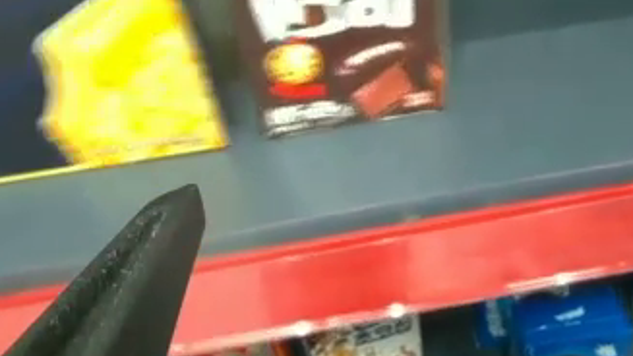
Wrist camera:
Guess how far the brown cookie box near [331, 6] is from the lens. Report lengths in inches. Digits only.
10.9
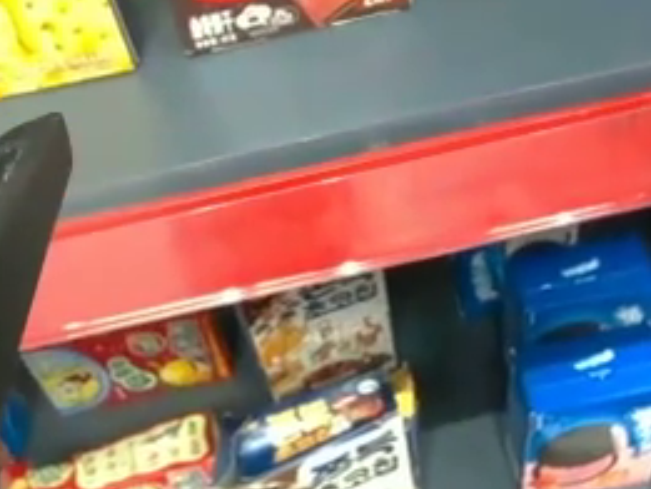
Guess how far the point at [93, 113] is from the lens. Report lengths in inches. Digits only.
11.6
